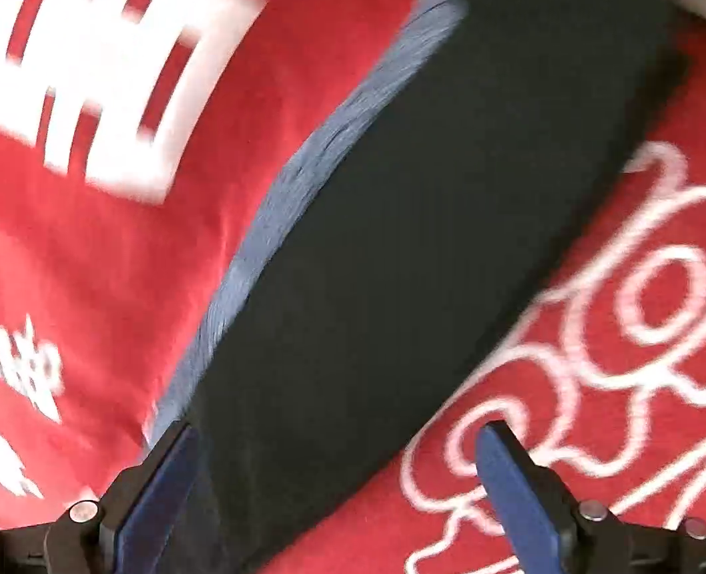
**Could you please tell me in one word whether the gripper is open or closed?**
Open

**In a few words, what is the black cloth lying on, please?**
Red fabric with white patterns

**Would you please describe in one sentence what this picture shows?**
A black piece of cloth with a blue-grey edge lies across red fabric with white designs, with two gripper fingers visible at the bottom.

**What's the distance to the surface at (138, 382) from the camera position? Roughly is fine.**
Around 43cm.

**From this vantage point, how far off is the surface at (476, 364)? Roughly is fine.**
Around 14cm.

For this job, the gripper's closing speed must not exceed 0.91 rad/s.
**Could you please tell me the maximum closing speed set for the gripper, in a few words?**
0.91 rad/s

